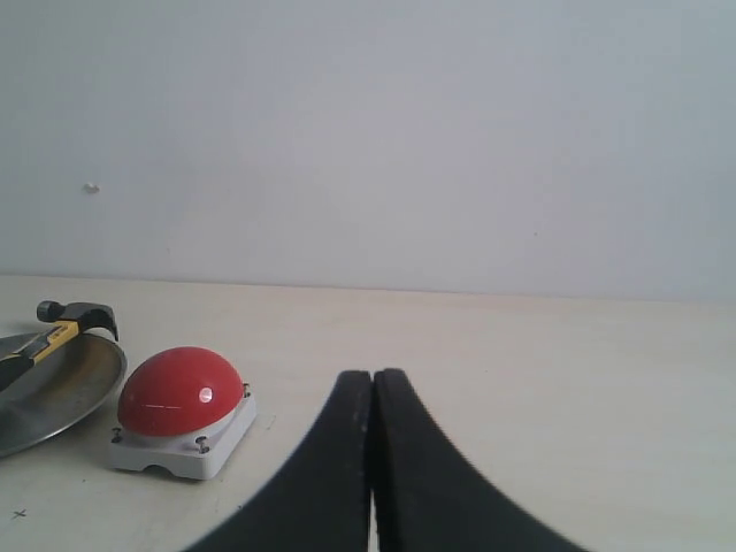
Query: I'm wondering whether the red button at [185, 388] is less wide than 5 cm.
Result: No
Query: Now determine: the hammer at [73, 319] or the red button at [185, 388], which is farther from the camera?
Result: The hammer
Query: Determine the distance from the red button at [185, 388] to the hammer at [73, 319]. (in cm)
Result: ~22.5 cm
